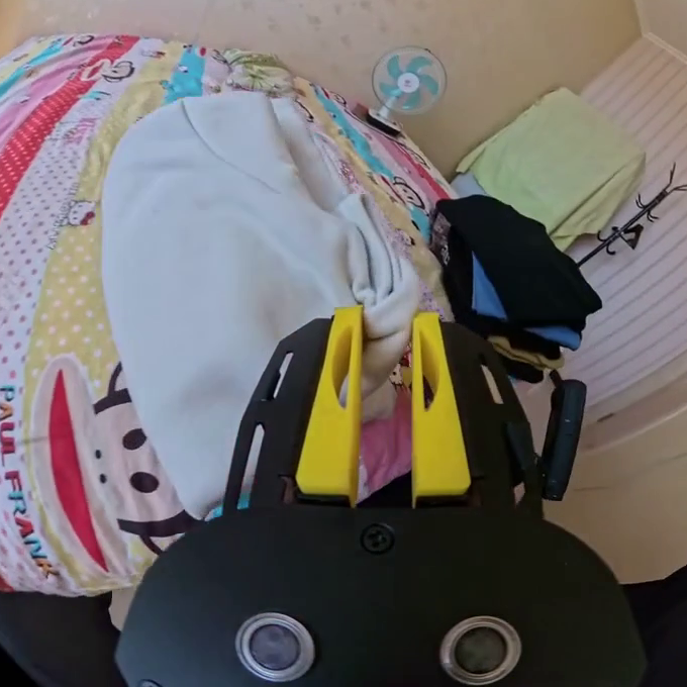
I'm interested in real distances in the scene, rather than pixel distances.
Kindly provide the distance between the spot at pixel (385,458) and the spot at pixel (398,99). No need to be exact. The distance from the spot at pixel (385,458) to the spot at pixel (398,99) is 156 cm.
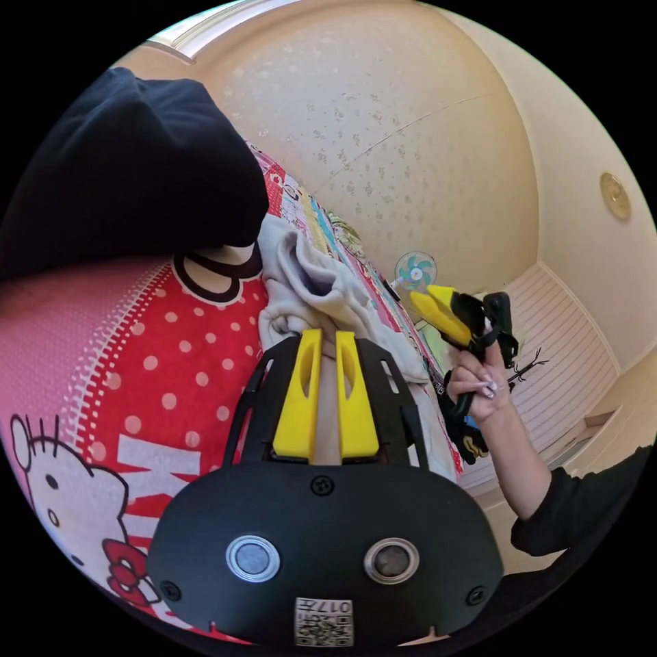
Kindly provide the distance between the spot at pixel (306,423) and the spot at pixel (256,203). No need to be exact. The distance from the spot at pixel (306,423) to the spot at pixel (256,203) is 16 cm.
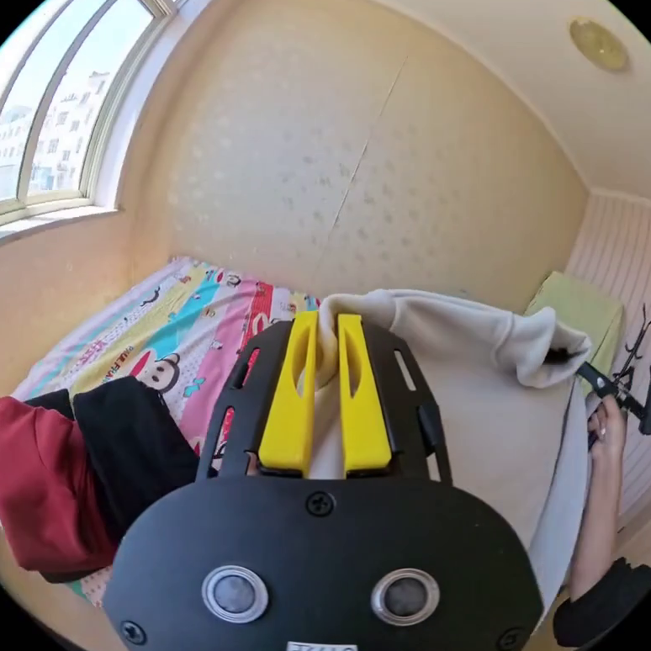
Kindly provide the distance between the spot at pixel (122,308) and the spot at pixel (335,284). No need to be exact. The distance from the spot at pixel (122,308) to the spot at pixel (335,284) is 128 cm.
